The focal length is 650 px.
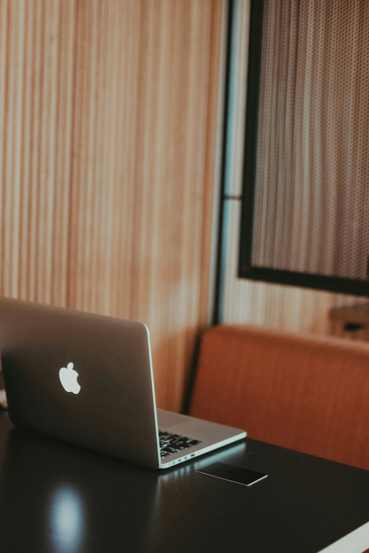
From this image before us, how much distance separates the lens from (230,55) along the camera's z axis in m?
2.37

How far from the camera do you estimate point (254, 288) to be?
2.47 metres

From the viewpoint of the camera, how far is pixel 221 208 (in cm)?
245

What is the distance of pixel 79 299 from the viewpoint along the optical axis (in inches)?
80.9

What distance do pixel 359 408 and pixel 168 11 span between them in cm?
144

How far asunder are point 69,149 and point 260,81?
699mm

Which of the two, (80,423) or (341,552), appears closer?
(341,552)

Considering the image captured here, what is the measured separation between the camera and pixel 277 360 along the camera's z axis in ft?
6.87

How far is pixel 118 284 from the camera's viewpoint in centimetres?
217

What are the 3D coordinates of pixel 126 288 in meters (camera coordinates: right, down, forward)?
(-0.20, 0.04, 2.20)

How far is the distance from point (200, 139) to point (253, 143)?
0.78 feet

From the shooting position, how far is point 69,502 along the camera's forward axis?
43.6 inches

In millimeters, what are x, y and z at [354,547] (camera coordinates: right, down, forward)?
(272, 433, 1039)

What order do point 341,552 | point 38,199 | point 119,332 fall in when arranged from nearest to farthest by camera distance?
point 341,552, point 119,332, point 38,199

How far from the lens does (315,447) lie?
2.00 metres

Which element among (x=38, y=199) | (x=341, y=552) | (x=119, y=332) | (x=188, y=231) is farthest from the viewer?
(x=188, y=231)

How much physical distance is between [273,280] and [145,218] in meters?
0.48

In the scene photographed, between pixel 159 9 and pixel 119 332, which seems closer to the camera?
pixel 119 332

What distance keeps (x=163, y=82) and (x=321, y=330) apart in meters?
1.06

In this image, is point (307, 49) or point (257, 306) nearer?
point (307, 49)

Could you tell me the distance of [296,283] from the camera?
2156mm

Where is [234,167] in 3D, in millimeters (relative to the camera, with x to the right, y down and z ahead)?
(185, -406, 2428)

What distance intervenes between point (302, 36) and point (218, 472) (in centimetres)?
146
